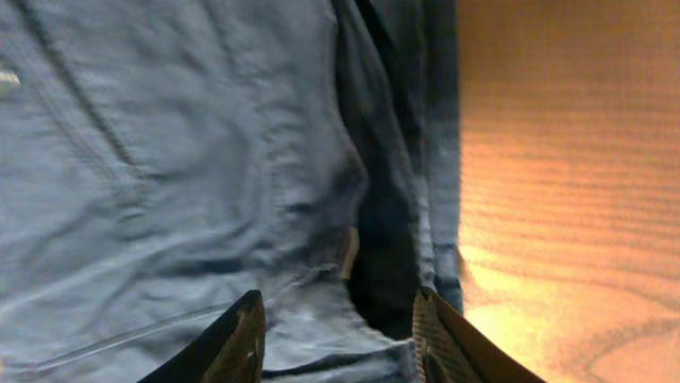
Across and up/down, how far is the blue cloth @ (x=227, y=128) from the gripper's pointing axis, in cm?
5 cm to the left; 3 cm up
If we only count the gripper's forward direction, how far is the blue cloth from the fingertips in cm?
9 cm
